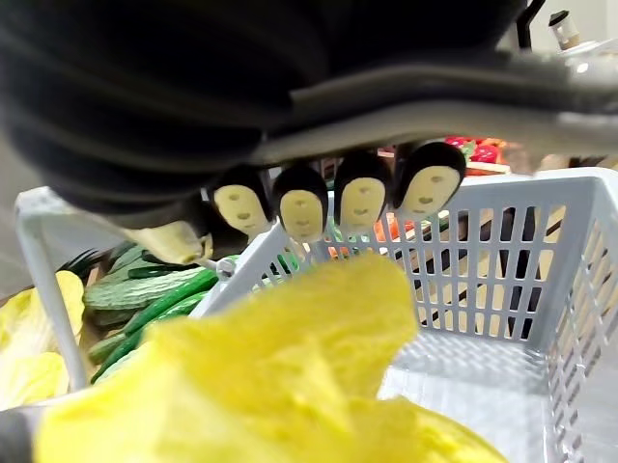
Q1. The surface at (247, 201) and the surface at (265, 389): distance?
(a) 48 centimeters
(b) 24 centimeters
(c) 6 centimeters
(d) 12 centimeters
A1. (c) 6 centimeters

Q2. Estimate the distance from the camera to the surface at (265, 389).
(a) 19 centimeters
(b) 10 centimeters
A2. (b) 10 centimeters

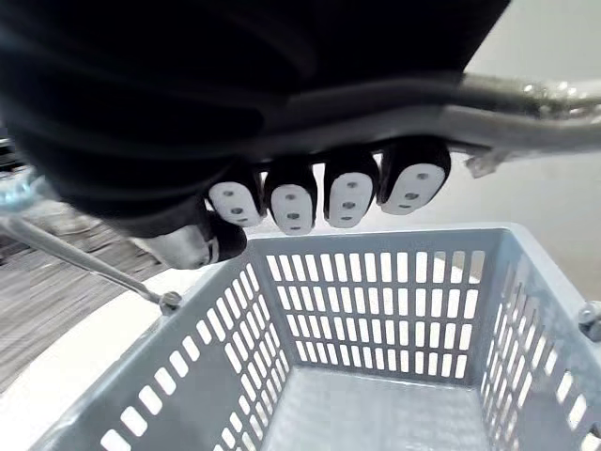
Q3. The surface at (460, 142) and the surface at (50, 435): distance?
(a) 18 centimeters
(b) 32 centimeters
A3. (a) 18 centimeters

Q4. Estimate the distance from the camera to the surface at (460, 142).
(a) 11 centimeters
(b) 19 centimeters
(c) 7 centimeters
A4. (c) 7 centimeters

